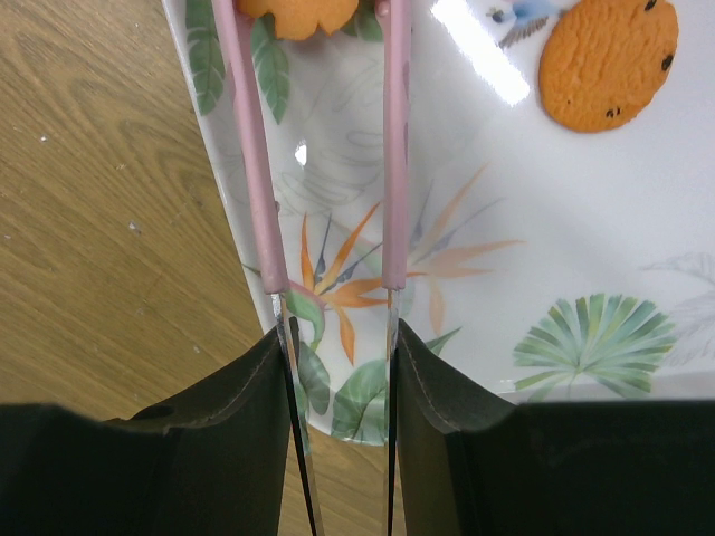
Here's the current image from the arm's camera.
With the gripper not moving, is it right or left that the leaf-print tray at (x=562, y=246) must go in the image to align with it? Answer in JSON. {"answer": "left"}
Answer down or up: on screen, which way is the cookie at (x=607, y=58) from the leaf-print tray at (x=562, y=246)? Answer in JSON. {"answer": "up"}
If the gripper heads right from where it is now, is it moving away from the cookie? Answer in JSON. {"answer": false}
